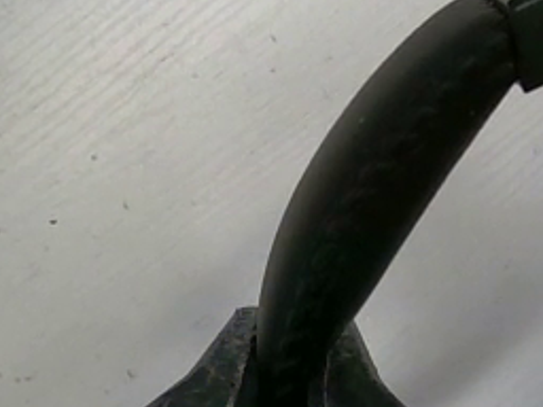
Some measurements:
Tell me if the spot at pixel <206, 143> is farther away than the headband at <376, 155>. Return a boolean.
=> True
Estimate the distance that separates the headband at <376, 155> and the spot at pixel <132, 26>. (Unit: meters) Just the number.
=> 0.192
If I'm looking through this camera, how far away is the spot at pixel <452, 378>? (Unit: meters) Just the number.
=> 0.294
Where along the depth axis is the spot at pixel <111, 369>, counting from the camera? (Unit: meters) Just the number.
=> 0.276
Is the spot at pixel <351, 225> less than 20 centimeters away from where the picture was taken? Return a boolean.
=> True
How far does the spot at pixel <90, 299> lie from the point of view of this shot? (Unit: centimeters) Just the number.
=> 27.4
